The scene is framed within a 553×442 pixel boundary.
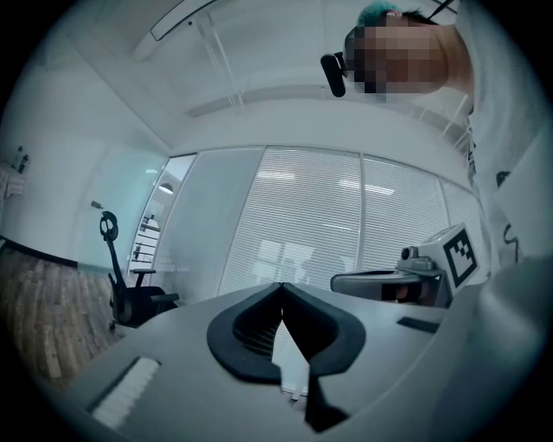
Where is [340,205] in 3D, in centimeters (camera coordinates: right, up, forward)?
(54.7, 13.1, 108.9)

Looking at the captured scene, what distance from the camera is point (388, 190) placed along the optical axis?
1.04 metres

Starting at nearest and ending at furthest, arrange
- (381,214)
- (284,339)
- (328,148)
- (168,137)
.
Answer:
(284,339), (381,214), (328,148), (168,137)

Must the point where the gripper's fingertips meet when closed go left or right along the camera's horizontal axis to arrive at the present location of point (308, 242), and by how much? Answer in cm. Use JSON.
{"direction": "right", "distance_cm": 24.3}

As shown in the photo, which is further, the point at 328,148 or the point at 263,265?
the point at 328,148

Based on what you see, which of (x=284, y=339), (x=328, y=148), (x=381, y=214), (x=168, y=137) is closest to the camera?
(x=284, y=339)

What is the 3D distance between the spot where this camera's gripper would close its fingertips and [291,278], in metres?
0.96

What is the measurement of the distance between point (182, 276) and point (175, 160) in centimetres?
227.8

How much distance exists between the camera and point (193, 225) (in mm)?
1359

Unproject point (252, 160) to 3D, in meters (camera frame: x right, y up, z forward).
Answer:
(-0.308, 0.733, 1.477)

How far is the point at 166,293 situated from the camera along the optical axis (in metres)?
1.17

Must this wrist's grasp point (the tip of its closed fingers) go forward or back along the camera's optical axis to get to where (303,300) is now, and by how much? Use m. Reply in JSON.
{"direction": "back", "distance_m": 0.036}

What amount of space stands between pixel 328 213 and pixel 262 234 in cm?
61.2

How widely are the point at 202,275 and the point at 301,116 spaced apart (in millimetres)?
2324

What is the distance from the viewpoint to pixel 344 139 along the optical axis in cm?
129.2

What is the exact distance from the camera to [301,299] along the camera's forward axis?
7.6cm

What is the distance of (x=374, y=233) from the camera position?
0.96 meters

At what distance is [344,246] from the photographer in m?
0.98

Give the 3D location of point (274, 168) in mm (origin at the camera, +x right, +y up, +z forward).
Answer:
(-43, 566, 1361)

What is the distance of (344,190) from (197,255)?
1611 mm

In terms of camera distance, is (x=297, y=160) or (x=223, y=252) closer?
(x=223, y=252)

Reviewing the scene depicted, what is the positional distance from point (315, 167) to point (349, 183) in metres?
0.38

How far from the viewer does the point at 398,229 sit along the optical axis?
0.92 meters

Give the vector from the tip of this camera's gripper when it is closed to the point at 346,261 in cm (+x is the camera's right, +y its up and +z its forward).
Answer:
(52.8, -26.8, 83.1)

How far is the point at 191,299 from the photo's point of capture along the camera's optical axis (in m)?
1.08

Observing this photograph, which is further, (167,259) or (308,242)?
(167,259)

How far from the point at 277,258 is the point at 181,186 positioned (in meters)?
1.75
